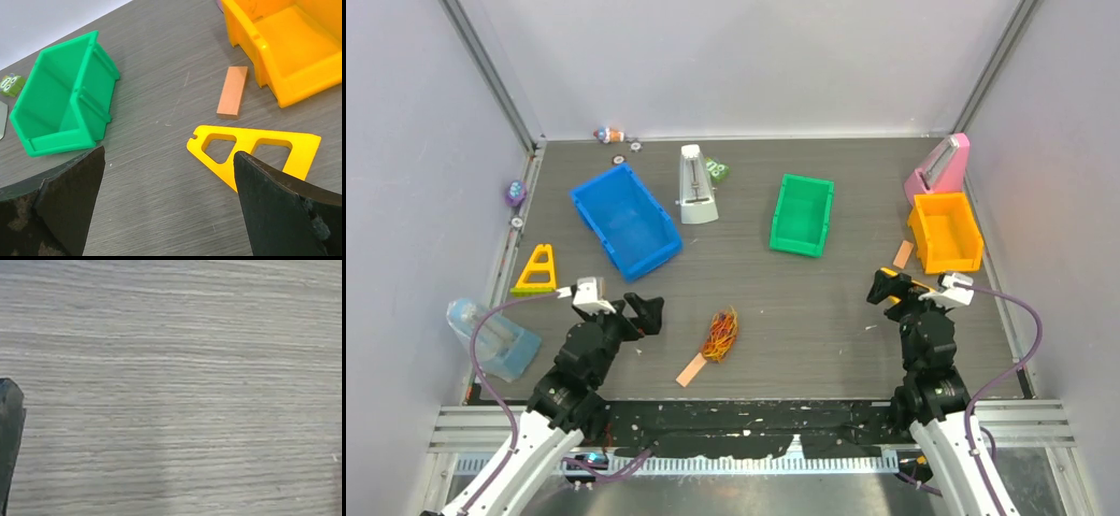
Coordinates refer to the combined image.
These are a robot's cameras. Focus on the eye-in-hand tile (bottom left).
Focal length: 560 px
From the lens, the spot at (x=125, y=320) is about 0.266 m away.
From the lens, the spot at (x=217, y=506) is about 0.256 m away.
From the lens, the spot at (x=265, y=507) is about 0.265 m away.
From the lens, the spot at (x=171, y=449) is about 0.255 m away.
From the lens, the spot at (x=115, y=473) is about 0.242 m away.
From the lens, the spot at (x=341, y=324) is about 0.321 m away.
